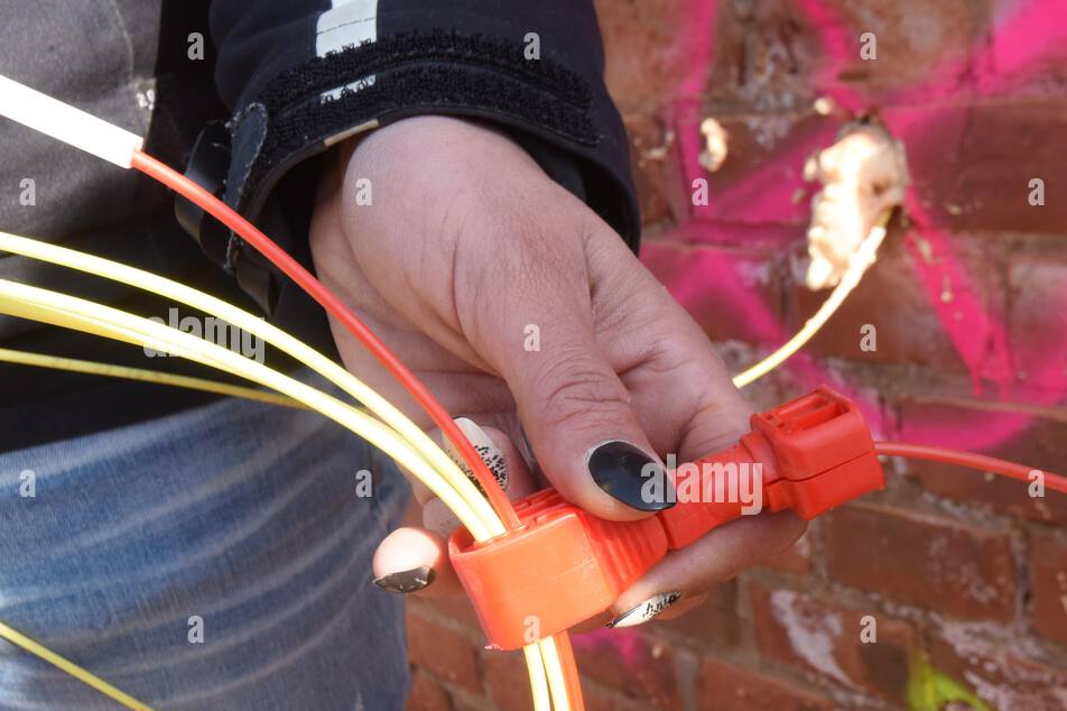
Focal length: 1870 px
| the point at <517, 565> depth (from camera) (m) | 0.88 |
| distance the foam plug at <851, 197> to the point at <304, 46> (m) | 0.40 |
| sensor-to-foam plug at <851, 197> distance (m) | 1.24 |
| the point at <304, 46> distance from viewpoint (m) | 1.00 |
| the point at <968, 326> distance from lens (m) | 1.23 |
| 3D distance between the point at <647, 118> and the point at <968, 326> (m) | 0.31 |
